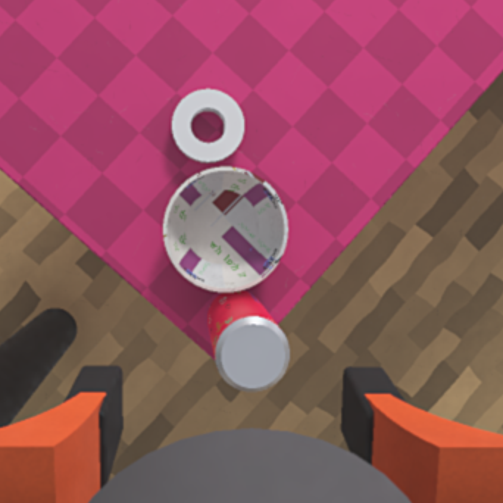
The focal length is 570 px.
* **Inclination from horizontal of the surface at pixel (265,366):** 0 degrees
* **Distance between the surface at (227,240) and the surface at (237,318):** 13cm
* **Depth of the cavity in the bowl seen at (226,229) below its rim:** 5cm
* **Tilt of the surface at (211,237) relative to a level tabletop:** 0 degrees
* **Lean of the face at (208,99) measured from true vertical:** 89 degrees
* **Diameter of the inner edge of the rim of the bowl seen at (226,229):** 10cm
